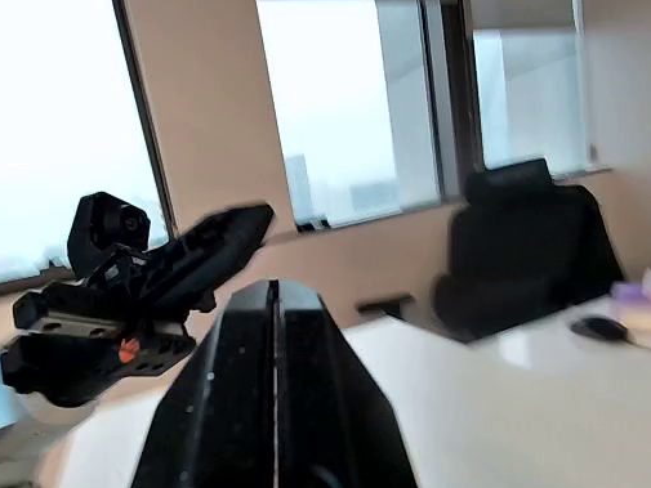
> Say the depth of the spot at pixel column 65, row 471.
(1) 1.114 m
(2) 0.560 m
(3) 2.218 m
2
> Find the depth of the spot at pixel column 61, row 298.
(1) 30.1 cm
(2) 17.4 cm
2
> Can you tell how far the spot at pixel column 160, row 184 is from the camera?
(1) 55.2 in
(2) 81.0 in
1
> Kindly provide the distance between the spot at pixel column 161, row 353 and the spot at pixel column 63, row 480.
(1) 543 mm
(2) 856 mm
1
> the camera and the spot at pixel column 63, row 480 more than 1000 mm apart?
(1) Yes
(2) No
2
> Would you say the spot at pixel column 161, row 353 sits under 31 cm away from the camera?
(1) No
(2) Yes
2
